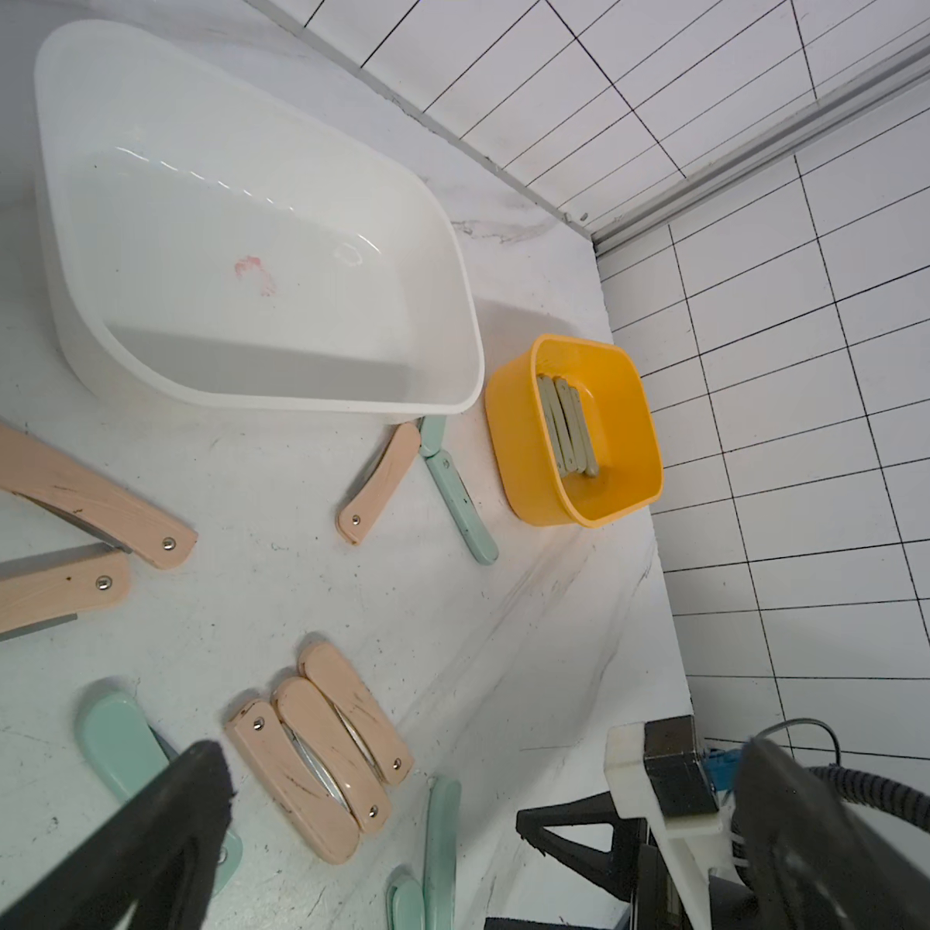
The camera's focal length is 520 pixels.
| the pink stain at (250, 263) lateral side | Left |
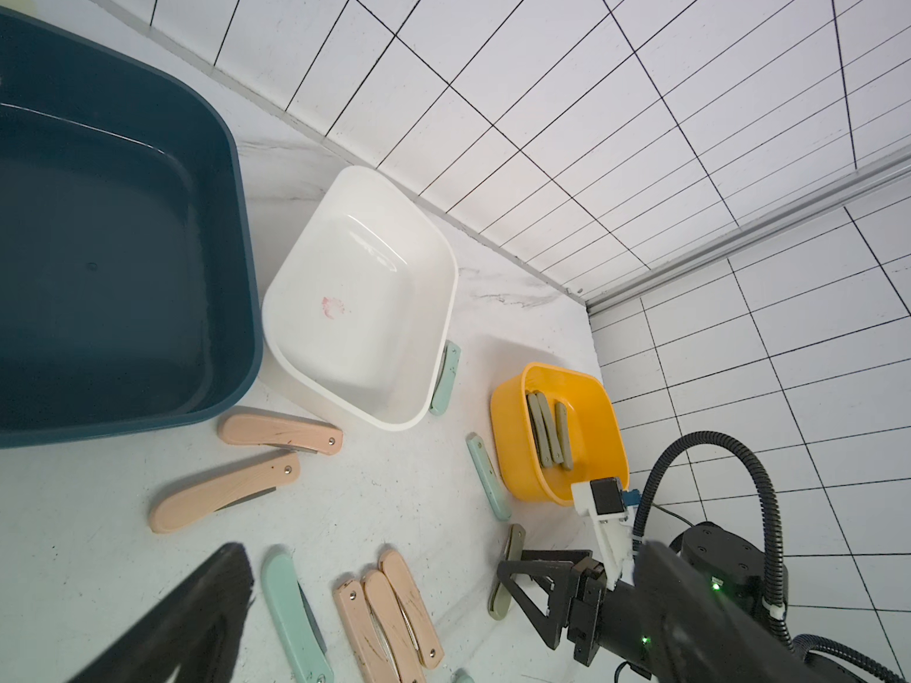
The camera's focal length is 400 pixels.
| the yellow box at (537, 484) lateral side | Right |
